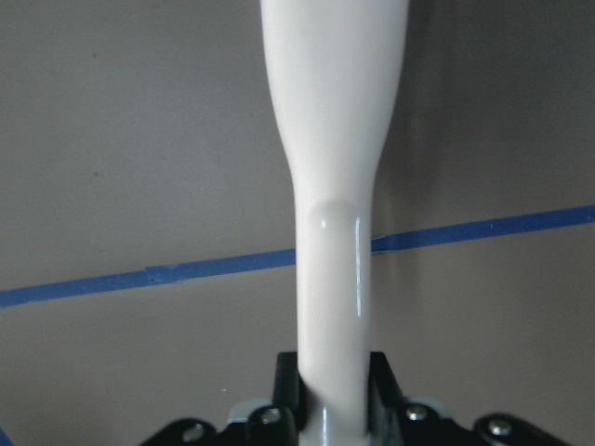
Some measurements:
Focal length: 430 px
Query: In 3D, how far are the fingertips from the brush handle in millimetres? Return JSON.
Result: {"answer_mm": 114}
